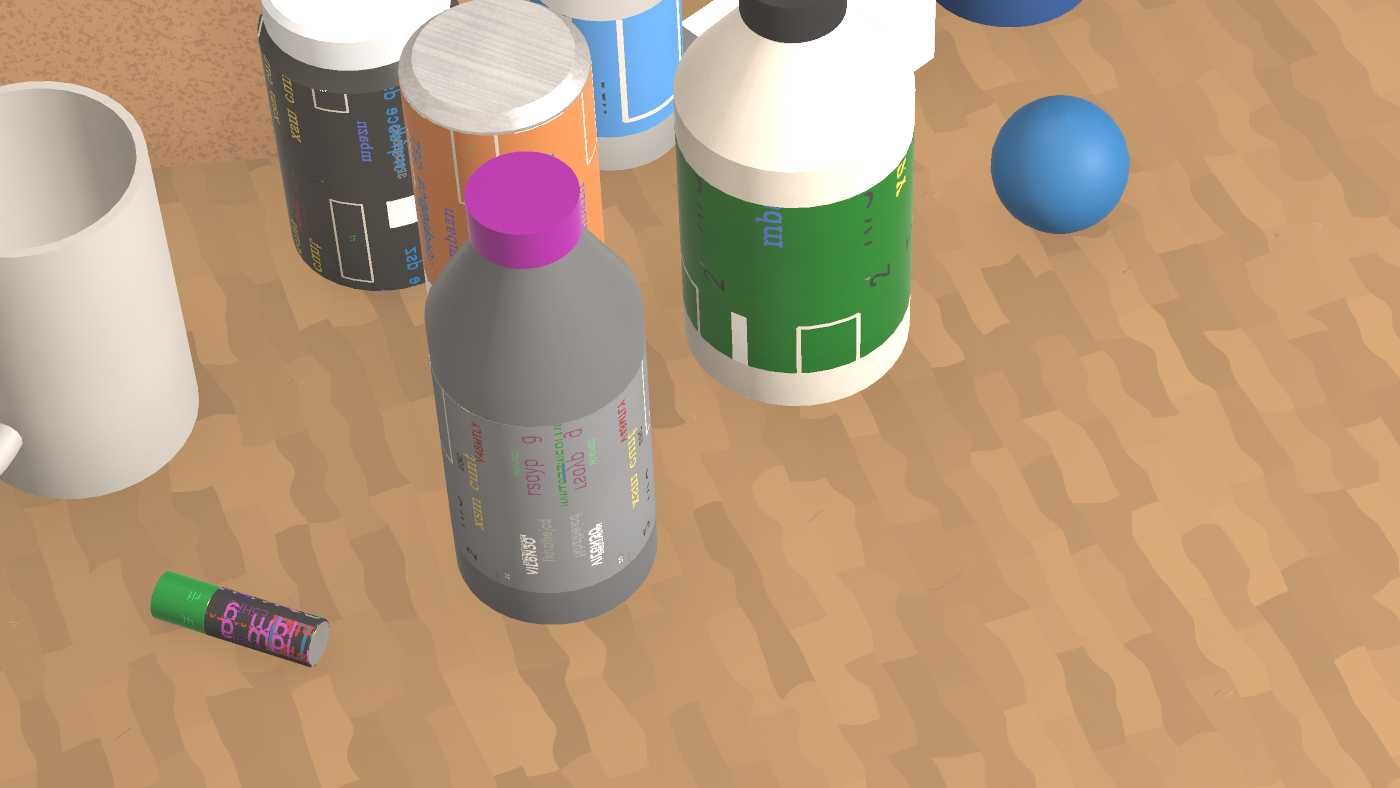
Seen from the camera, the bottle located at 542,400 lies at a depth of 91.8 cm.
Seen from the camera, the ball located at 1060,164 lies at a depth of 105.4 cm.
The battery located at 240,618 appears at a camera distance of 98.0 cm.
